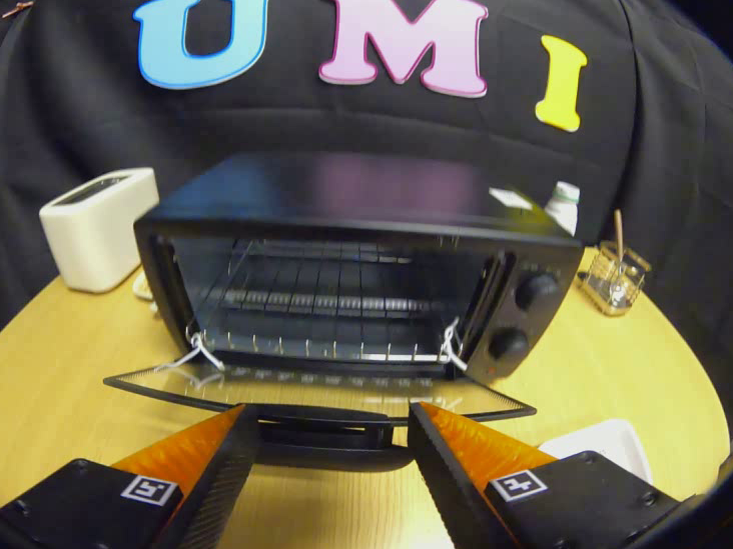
- Tell which is farther away: the surface at <348, 481> or the white toaster at <98, 228>.
- The white toaster at <98, 228>, I'd say.
- How far is the surface at <160, 235> located from the white toaster at <98, 228> (m)?
- That's roughly 0.270 m.
- What distance separates the surface at <160, 235> from the camera (m)?
- Estimated at 0.188 m.
